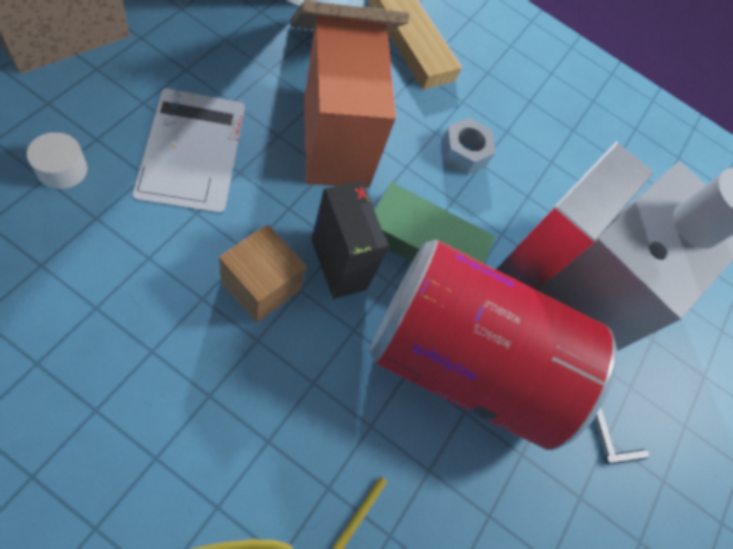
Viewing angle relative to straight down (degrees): 27°
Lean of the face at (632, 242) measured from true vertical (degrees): 90°
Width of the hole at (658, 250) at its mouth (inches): 0.4 inches
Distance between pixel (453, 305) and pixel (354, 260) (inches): 2.3 inches
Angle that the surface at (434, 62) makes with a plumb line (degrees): 90°
